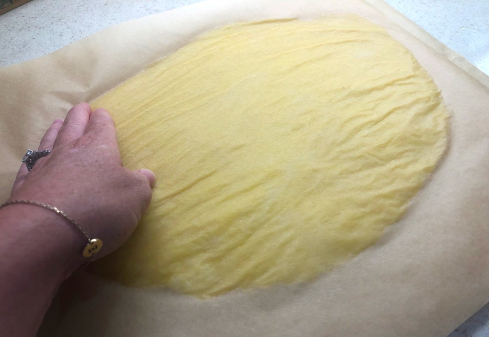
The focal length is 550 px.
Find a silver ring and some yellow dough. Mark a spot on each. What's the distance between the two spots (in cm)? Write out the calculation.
Silver ring: pixel (34, 157), depth ~ 40.2 cm
Yellow dough: pixel (272, 153), depth ~ 41.5 cm
Offset in the image plane ~ 17.4 cm
Depth offset = 41.5 - 40.2 = 1.3 cm
Straight-line distance = sqrt(offset in the image plane**2 + depth offset**2) = sqrt(17.4**2 + 1.3**2) = 17.4 cm
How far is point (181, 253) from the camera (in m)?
0.390
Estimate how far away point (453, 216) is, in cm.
41.6
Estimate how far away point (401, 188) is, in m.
0.414
